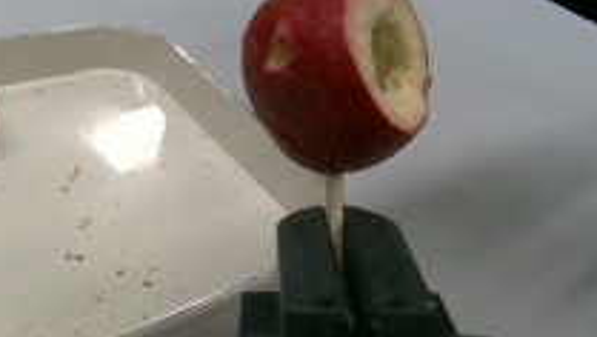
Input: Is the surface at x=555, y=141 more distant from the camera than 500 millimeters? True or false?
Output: false
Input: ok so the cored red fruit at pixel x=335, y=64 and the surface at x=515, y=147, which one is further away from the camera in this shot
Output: the surface at x=515, y=147
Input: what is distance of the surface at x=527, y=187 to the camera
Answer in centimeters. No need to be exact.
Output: 27 centimeters
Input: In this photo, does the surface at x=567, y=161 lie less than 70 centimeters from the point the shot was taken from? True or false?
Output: true
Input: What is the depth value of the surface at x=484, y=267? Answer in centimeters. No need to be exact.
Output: 23 centimeters
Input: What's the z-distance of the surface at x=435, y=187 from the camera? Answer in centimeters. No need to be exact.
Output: 26 centimeters
